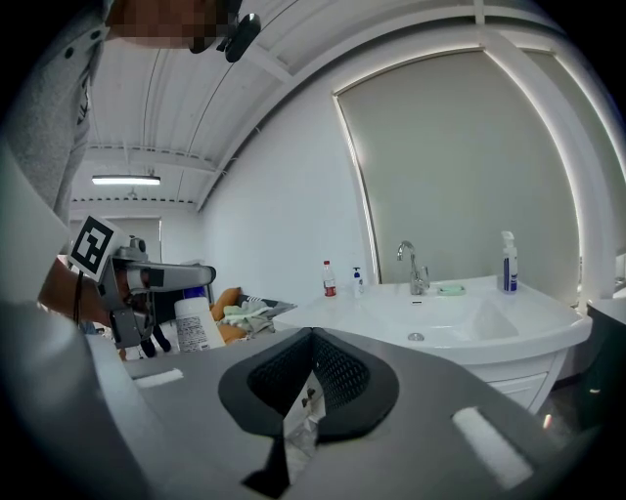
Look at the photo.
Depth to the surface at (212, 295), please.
approx. 9.3 feet
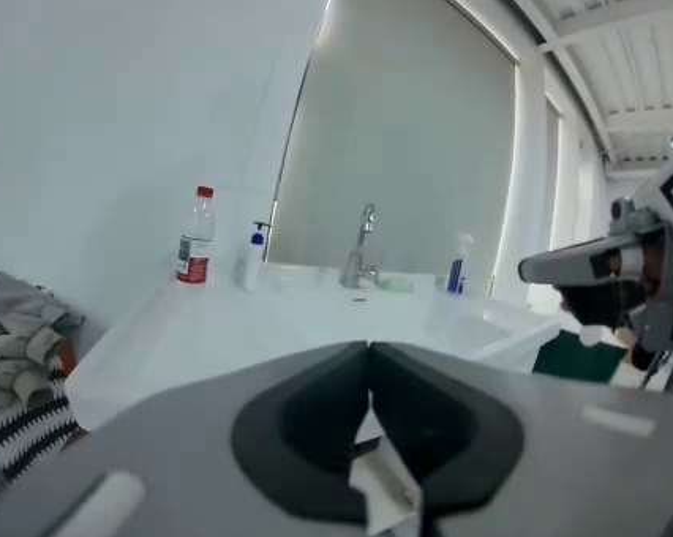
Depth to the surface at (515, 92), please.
approx. 4.1 feet
